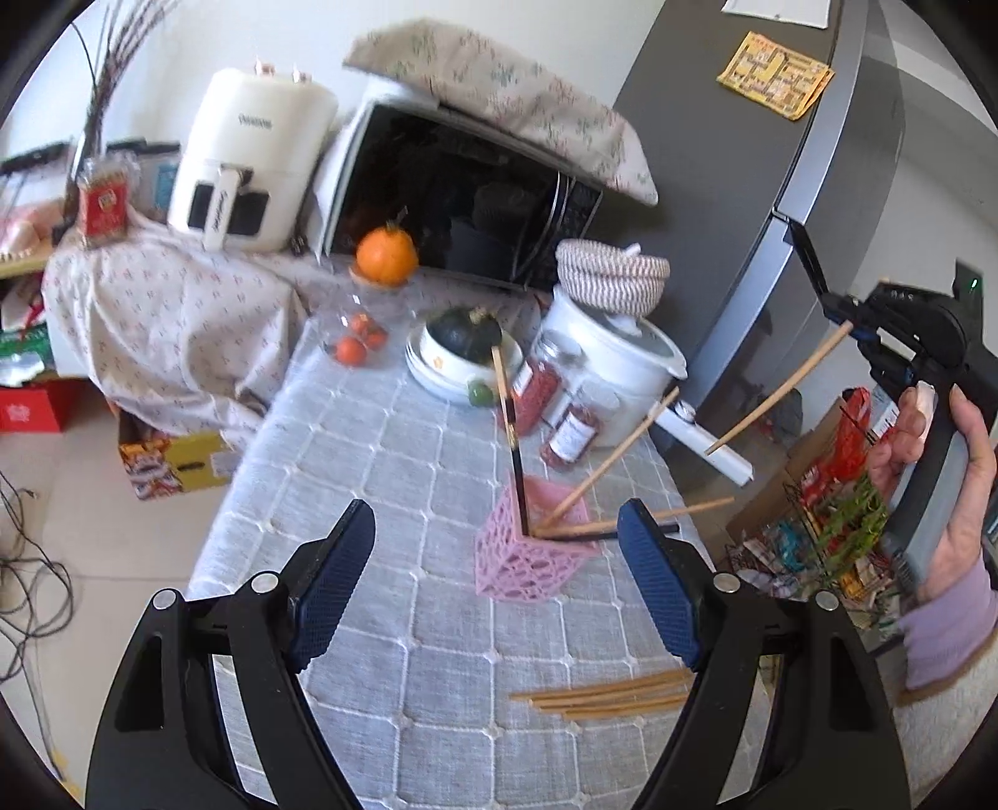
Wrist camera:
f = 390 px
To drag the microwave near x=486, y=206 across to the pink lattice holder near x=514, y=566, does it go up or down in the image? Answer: Down.
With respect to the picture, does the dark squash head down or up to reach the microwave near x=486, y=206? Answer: Up.
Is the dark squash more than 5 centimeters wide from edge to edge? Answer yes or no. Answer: Yes.
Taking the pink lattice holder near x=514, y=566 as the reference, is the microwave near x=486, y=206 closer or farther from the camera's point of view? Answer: Farther.
